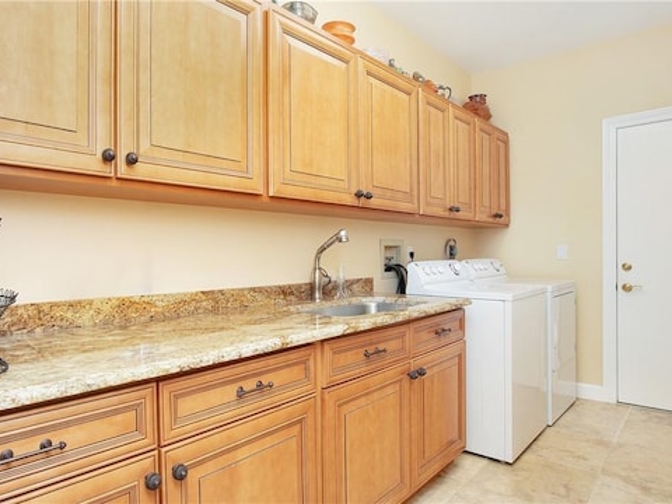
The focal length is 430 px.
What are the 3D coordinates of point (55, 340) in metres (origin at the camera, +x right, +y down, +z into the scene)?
(-0.77, 0.24, 1.12)

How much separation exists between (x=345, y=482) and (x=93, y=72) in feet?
4.83

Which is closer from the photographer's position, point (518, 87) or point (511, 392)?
point (511, 392)

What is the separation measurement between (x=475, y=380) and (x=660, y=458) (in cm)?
104

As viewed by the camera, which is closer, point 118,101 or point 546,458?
point 118,101

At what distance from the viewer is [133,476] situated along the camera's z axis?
896mm

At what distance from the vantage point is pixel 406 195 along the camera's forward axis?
7.52 feet

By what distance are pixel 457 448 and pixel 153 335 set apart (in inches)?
65.3

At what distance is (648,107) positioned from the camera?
327cm

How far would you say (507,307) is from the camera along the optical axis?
232cm

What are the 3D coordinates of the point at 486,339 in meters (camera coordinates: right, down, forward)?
(0.78, 0.46, 2.38)

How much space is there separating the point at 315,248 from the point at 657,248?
2.49 meters

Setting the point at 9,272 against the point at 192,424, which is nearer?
the point at 192,424

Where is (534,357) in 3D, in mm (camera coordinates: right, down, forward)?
(1129, 610, 2633)

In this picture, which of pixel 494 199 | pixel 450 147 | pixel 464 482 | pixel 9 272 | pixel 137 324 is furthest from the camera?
pixel 494 199

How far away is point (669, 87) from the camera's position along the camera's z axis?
3208mm

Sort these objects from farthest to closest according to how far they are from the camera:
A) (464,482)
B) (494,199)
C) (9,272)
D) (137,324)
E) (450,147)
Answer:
(494,199)
(450,147)
(464,482)
(137,324)
(9,272)

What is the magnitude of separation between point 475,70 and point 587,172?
1.25 m

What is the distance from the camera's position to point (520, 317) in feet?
7.96

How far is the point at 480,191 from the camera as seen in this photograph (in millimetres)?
3160

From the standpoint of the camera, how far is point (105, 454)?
2.79ft

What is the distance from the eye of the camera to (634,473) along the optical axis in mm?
2302

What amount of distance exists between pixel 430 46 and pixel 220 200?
2.52 meters
